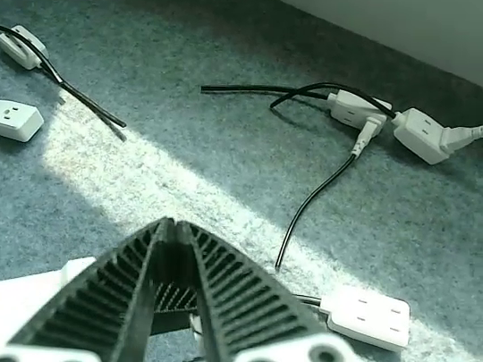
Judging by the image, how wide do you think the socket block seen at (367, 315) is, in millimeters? ~34 mm
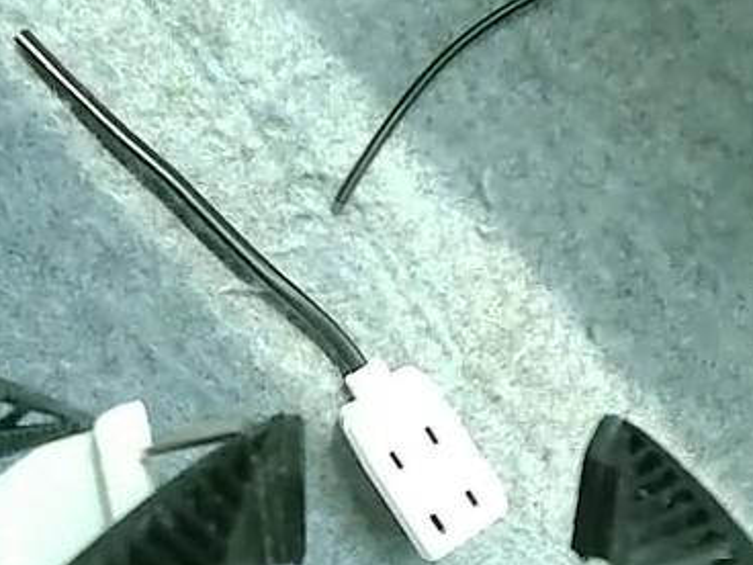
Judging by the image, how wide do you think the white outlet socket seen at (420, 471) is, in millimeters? ~29 mm
